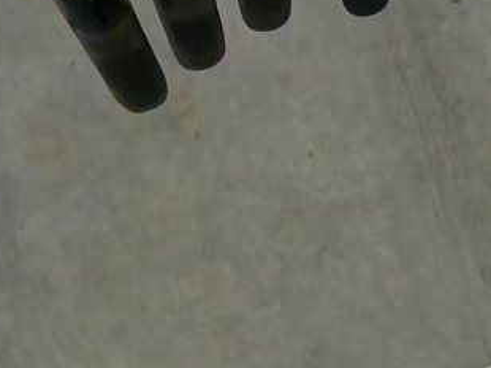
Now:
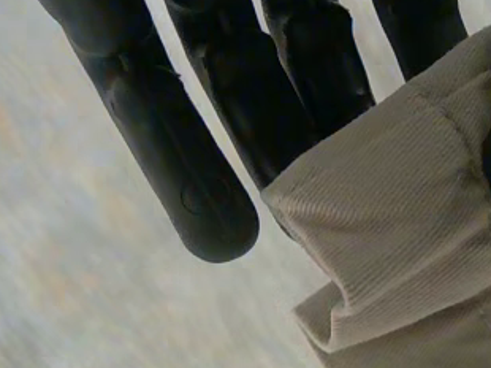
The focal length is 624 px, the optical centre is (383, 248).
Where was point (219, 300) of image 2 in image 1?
[198, 203]
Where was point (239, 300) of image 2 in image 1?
[218, 208]
